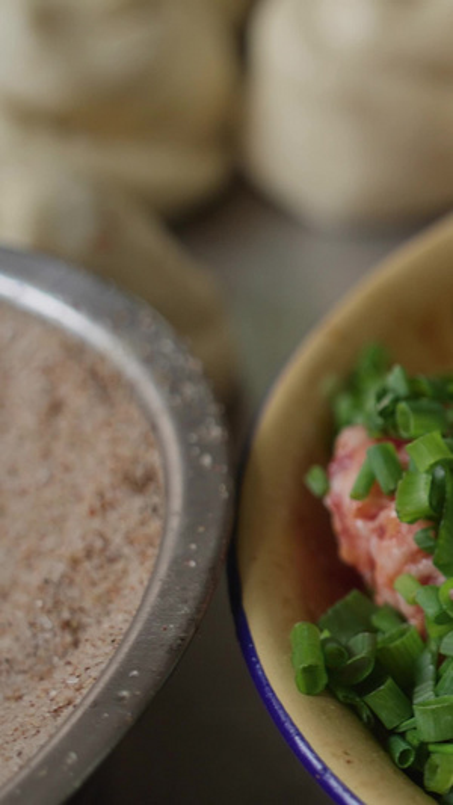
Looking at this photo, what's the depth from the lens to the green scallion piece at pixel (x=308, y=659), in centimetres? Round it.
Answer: Approximately 22 centimetres.
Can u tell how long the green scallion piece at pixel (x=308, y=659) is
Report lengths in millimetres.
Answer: Around 11 millimetres, longest side.
